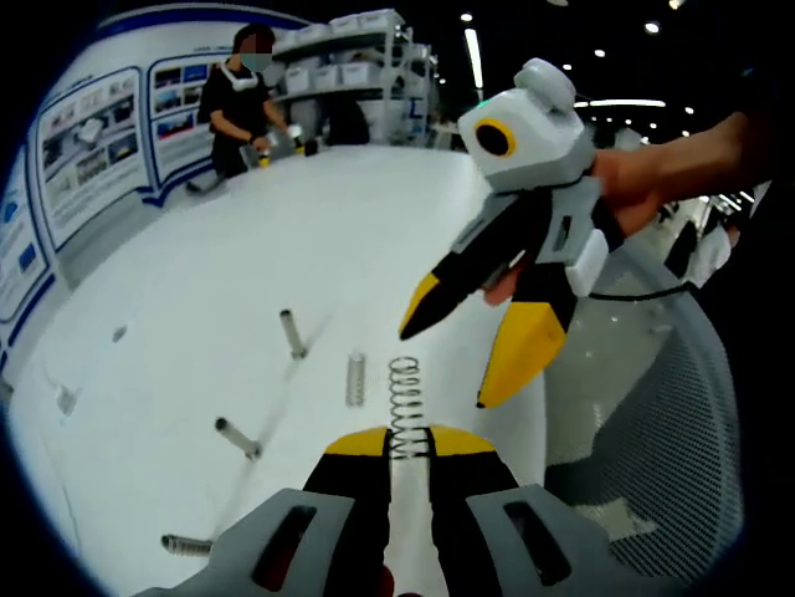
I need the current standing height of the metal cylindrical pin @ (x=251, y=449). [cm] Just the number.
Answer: 5.7
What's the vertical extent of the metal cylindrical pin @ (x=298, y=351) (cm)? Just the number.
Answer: 5.8
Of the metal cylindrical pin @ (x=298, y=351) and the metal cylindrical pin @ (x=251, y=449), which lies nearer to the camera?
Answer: metal cylindrical pin @ (x=251, y=449)
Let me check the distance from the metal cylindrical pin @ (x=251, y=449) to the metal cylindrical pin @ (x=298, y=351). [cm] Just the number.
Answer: 11.1
